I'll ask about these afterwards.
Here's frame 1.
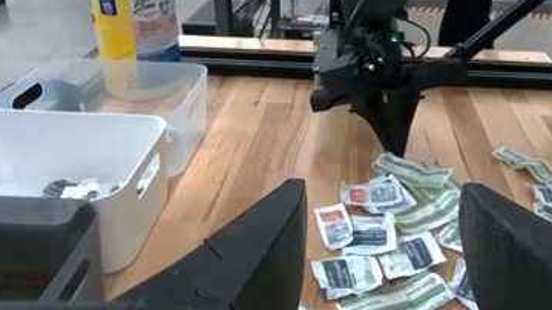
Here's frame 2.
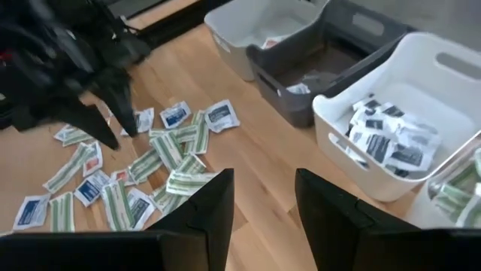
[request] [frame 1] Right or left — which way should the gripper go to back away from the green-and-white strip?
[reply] left
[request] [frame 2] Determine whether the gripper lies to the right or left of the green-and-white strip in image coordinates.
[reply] right
